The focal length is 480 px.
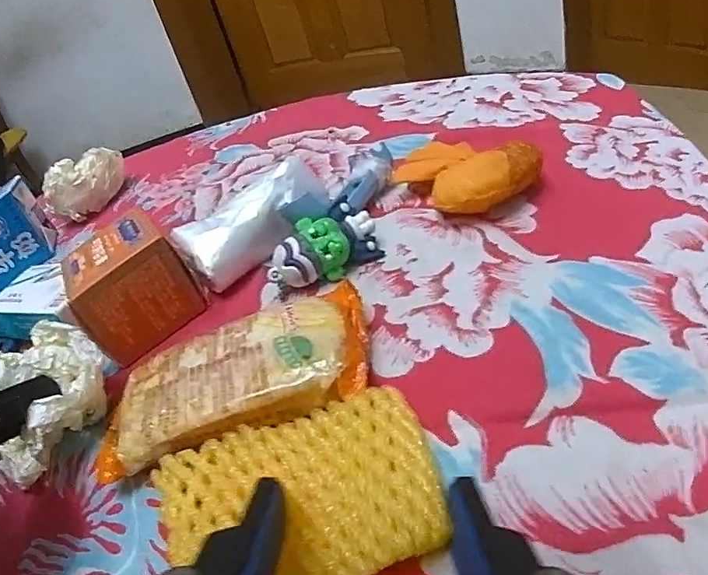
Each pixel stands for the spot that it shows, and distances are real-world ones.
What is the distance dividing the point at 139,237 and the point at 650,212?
225 millimetres

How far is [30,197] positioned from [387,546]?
1.152 feet

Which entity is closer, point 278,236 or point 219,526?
point 219,526

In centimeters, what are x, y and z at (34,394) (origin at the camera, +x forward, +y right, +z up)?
(15.0, -12.2, -3.5)

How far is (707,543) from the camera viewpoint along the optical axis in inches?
3.51

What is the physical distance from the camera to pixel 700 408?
0.391 feet

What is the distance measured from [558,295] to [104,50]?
1945mm

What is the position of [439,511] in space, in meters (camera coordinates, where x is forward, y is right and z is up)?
(0.110, 0.022, -0.056)

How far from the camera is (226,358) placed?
152 millimetres

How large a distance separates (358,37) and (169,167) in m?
1.60

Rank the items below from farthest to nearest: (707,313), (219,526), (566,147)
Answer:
(566,147), (707,313), (219,526)

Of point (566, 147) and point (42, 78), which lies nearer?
point (566, 147)

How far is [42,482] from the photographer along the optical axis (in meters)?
0.16

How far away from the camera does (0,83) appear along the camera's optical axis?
1533mm

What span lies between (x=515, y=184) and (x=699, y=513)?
0.15 metres

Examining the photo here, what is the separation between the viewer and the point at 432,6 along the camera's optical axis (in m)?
1.37

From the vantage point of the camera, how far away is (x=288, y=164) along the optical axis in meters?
0.22

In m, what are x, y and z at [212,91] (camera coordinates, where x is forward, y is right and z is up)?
(1.695, -0.539, 0.778)

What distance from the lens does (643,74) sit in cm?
156.7

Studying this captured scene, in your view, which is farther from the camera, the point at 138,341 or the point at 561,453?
the point at 138,341

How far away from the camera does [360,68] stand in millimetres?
1766

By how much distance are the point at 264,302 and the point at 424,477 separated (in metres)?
0.11

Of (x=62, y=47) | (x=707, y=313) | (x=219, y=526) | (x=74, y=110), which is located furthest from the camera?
(x=74, y=110)
